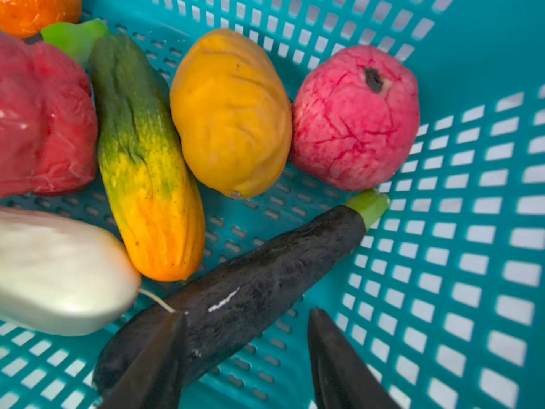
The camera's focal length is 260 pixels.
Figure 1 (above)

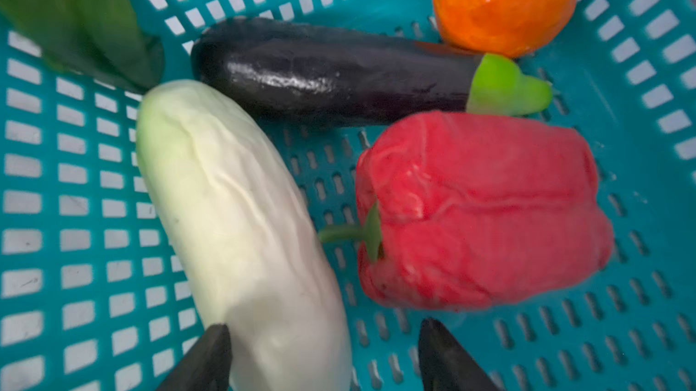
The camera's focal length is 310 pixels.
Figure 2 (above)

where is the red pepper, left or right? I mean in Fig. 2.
right
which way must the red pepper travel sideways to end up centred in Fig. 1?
right
